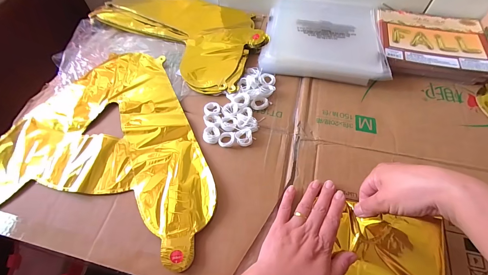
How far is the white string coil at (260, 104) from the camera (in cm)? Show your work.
Edges: (250, 103), (269, 103)
Physical size ≈ 3.3 cm
Size in pixels = 269 − 250 = 19 px
Focal length ≈ 250 px
Distance from the camera = focal length × physical size / size in pixels = 250 × 3.3 / 19 = 43.4 cm
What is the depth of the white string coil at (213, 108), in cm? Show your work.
Edges: (203, 108), (221, 108)
Physical size ≈ 3.0 cm
Size in pixels = 221 − 203 = 18 px
Distance from the camera = focal length × physical size / size in pixels = 250 × 3.0 / 18 = 41.7 cm
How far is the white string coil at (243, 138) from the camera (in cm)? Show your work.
Edges: (244, 128), (244, 146)
Physical size ≈ 2.9 cm
Size in pixels = 146 − 128 = 18 px
Distance from the camera = focal length × physical size / size in pixels = 250 × 2.9 / 18 = 40.3 cm
